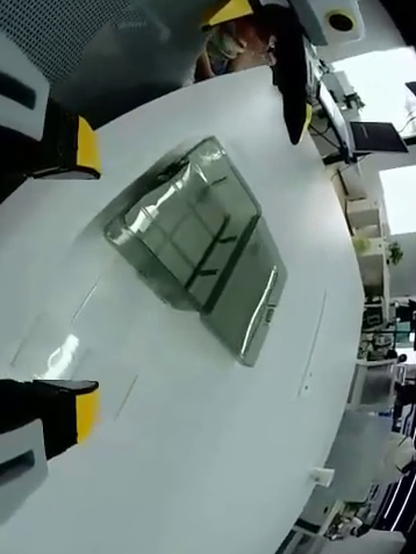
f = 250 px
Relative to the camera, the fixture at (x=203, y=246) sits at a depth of 28.7 cm.
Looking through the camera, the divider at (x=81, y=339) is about 17.8 cm away.
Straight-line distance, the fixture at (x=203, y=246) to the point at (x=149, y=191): 9.5 cm.
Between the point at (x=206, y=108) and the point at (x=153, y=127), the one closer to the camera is the point at (x=153, y=127).
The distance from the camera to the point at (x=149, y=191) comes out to 22.2 cm.
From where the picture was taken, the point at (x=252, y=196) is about 29.3 cm away.
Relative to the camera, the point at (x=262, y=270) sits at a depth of 33.7 cm.
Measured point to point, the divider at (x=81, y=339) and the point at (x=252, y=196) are 24.9 cm apart.
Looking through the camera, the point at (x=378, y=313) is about 356.1 cm away.
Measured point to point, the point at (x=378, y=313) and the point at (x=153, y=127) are 460.5 cm apart.
